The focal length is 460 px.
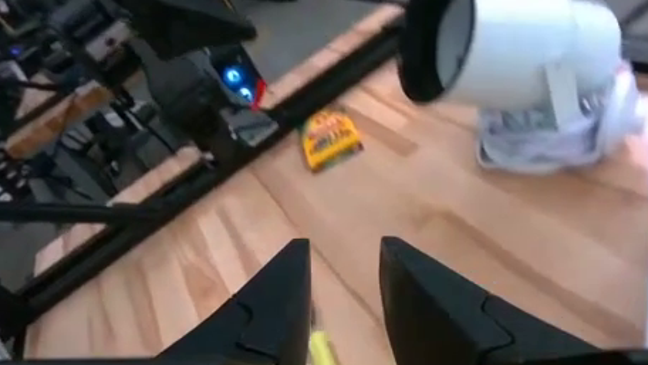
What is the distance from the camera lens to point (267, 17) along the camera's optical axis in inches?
163.28

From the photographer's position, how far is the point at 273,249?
1.685 ft

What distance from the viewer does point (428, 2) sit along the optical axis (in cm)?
39.6

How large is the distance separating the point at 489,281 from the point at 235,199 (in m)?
0.363

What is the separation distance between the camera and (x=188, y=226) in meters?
0.624

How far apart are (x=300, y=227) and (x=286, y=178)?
0.346 ft

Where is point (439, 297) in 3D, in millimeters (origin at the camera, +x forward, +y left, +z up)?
(75, -19, -19)

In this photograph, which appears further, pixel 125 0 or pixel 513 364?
pixel 125 0

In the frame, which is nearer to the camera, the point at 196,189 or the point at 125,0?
the point at 125,0

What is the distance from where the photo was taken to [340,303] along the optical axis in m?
0.420

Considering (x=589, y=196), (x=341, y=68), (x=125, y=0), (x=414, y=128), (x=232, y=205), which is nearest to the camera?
(x=125, y=0)

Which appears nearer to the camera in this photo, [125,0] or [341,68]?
[125,0]

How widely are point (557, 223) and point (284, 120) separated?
412 mm

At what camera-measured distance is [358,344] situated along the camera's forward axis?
0.380 m

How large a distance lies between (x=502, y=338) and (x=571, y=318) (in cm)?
30.7

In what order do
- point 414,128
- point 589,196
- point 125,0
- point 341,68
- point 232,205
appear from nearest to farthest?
point 125,0 → point 589,196 → point 414,128 → point 232,205 → point 341,68

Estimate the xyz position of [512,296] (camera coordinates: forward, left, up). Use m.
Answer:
(0.352, -0.142, -0.086)

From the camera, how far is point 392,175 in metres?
0.515

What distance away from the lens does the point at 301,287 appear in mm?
81

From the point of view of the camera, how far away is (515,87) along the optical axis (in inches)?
14.08

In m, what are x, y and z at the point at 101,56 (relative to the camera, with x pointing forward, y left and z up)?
(0.278, 0.136, 0.078)

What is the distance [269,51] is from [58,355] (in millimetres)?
3179

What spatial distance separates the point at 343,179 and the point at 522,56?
0.849ft
